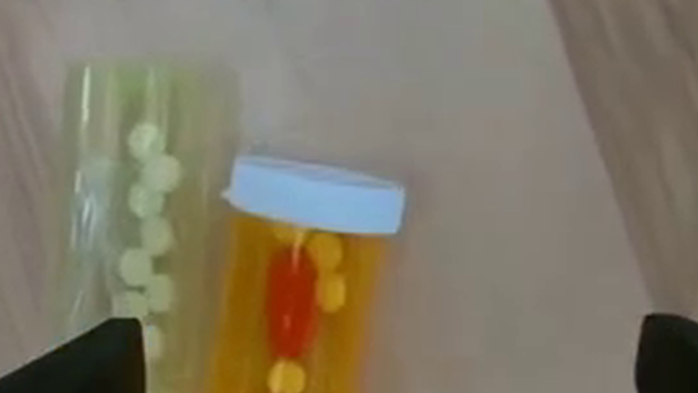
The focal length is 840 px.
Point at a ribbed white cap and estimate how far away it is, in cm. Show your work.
Pixel: (314, 197)
Edge pixels: (230, 182), (401, 211)
Span in pixels = sqrt((401 - 230)**2 + (211 - 182)**2) = 173 px
Real span ~ 2.5 cm
Depth = focal length * real span / span in pixels = 840 * 2.5 / 173 = 12.1 cm
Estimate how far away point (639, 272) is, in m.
0.14
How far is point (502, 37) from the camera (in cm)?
13.8
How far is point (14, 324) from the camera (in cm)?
15.2
